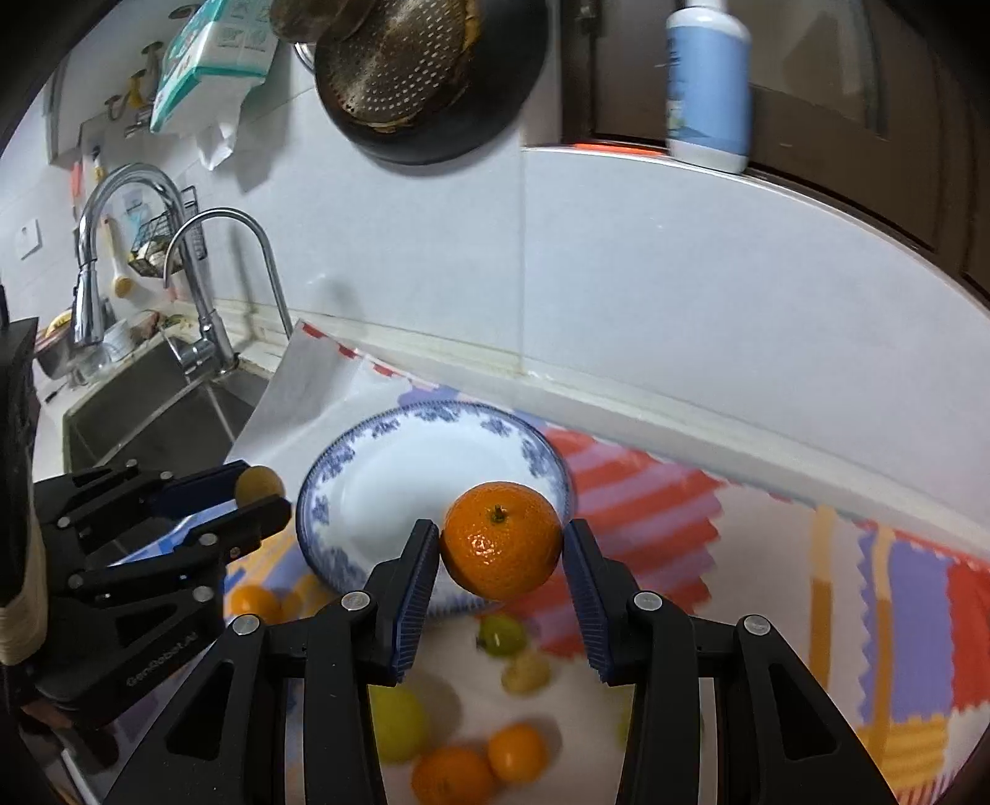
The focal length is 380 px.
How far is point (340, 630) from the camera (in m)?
0.062
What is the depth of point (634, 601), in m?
0.070
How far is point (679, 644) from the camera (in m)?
0.057
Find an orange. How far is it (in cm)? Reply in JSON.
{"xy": [500, 540], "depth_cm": 10.5}
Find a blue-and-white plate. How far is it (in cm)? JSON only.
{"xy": [400, 468], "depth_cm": 32.0}
